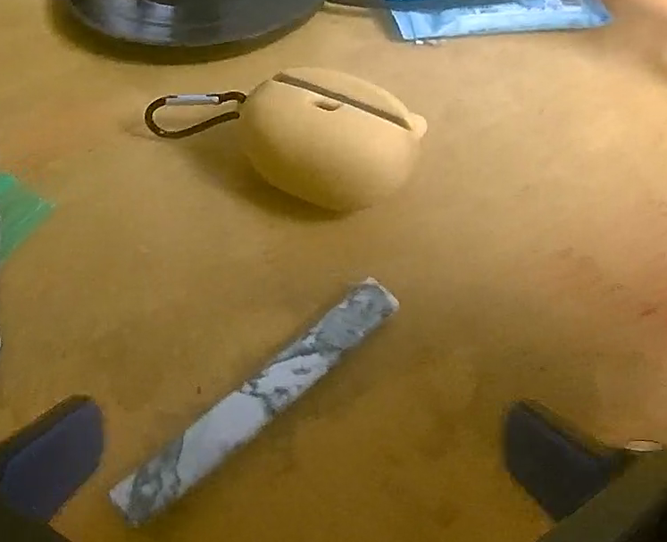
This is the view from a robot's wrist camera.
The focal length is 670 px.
<question>Camera distance of pixel 190,496 (inches)?</question>
<answer>approx. 7.3 inches</answer>
<question>Quick one: pixel 366,157 or pixel 242,67, which is farther out from the camera?</question>
<answer>pixel 242,67</answer>
<question>What is the depth value of pixel 494,288 (inches)?</question>
<answer>approx. 9.1 inches</answer>
<question>How far is pixel 531,150 from me, looking through this camera (inches)?</question>
<answer>approx. 10.5 inches</answer>
